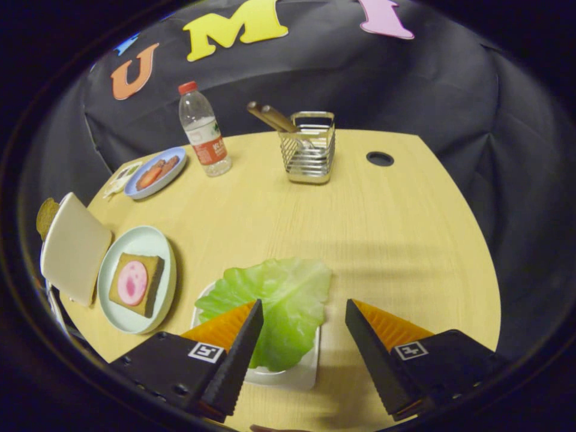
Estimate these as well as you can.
At what distance from the camera does the plate seen at 148,242 appear?
I'd estimate 25.7 cm.
closest to cam between the spot at pixel 388,347 and the leafy greens seen at 276,299?
Going with the spot at pixel 388,347.
From this vantage point, how far off is the spot at pixel 240,137?
Roughly 50.3 cm from the viewpoint.
